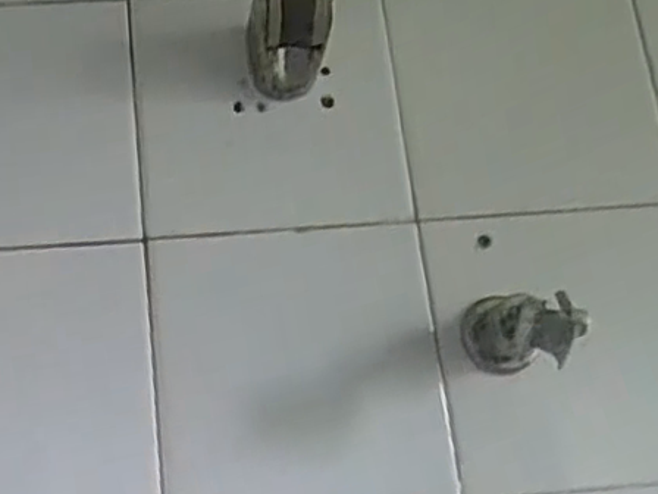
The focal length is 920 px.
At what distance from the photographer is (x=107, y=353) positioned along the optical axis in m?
0.491

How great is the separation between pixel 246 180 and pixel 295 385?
11.8cm

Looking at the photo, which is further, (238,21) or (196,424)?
(238,21)

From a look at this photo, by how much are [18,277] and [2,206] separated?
150 millimetres

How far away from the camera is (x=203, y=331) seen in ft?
1.547

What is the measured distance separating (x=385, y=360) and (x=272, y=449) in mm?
75

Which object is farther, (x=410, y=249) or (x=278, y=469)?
(x=410, y=249)

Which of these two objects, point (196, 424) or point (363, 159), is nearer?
point (196, 424)

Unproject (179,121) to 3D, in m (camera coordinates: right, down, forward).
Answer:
(-0.084, -0.071, 0.512)

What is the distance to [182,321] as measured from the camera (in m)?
0.472

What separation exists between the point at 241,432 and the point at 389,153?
6.93 inches

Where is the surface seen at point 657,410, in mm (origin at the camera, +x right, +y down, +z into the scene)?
(168, 85, 507)

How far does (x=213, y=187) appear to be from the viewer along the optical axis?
1.654 ft

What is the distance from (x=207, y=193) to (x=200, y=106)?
5.3cm

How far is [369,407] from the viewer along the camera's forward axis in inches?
18.78

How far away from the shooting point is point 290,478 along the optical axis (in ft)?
1.514

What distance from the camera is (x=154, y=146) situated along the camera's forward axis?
1.646 feet

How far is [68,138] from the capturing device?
0.625 meters

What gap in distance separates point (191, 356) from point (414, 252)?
0.440 feet

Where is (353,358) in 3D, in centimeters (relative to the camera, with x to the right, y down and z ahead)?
(1.1, 5.7, 48.2)

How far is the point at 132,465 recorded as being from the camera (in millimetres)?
484
